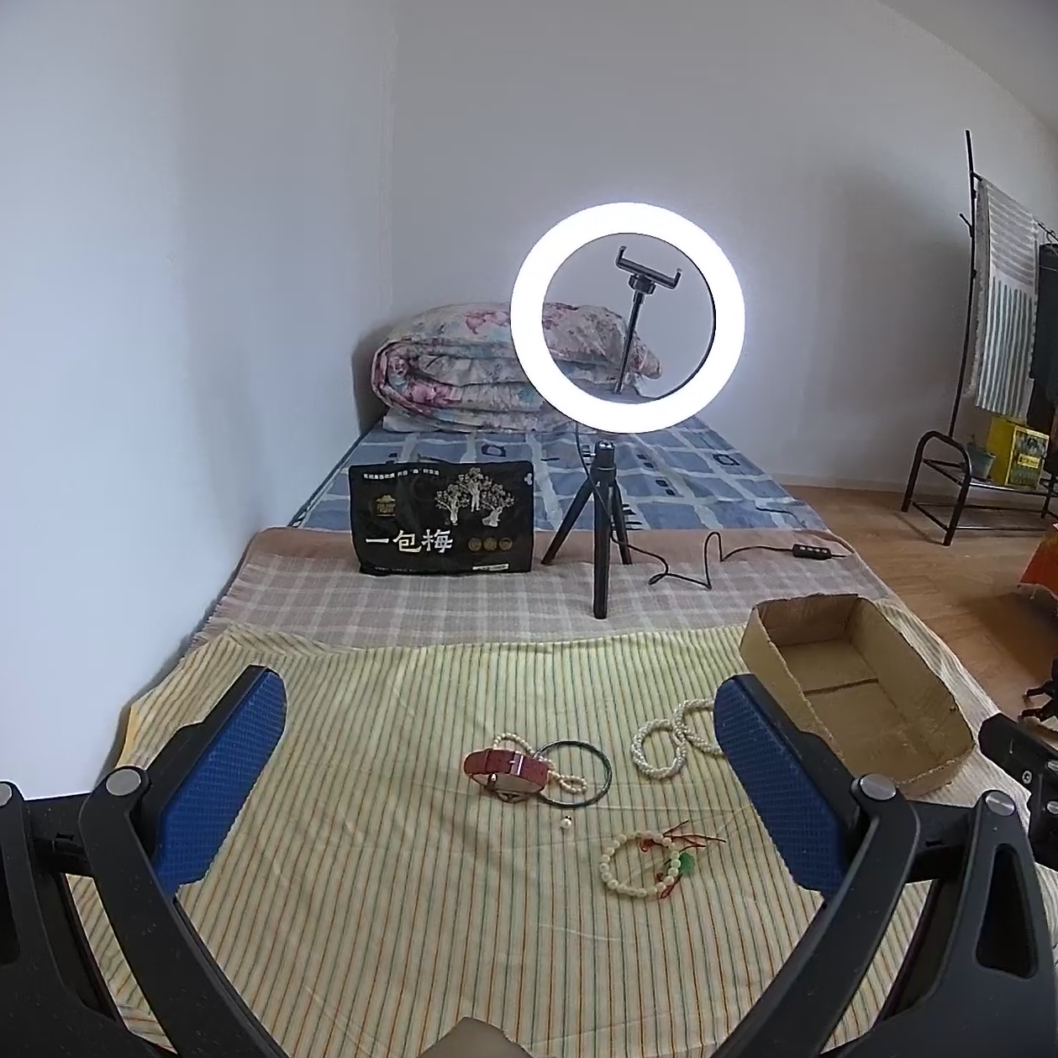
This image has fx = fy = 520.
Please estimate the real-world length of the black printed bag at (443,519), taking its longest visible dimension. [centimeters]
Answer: approx. 23.6 centimeters
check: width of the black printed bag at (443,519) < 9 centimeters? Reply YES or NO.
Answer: NO
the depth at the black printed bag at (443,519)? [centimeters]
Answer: approx. 65.5 centimeters
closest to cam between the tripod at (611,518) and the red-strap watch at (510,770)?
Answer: the red-strap watch
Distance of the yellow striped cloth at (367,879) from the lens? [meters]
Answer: approx. 0.297 meters
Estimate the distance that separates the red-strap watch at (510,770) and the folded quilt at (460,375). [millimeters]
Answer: approx. 1082 millimeters
